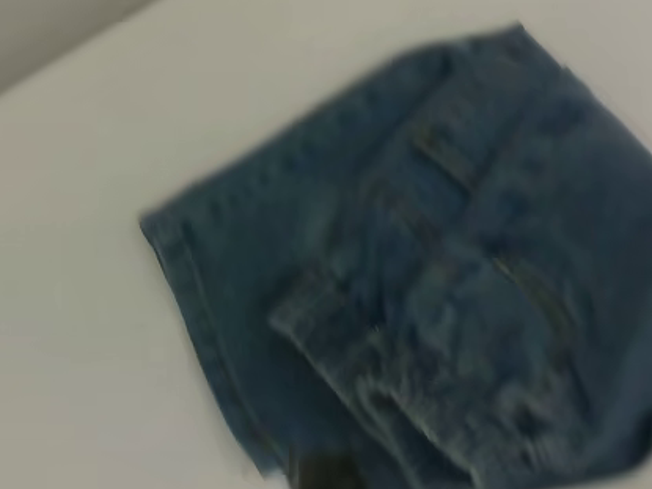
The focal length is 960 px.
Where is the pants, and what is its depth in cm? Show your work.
Pixel: (450, 282)
Edges: (328, 101), (568, 485)
Span in the image = sqrt((568 - 328)**2 + (485 - 101)**2) = 453 px
Real span ~ 27.3 cm
Distance = focal length * real span / span in the image = 960 * 27.3 / 453 = 57.9 cm
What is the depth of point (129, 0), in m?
0.707
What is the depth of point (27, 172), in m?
0.642
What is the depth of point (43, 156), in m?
0.643
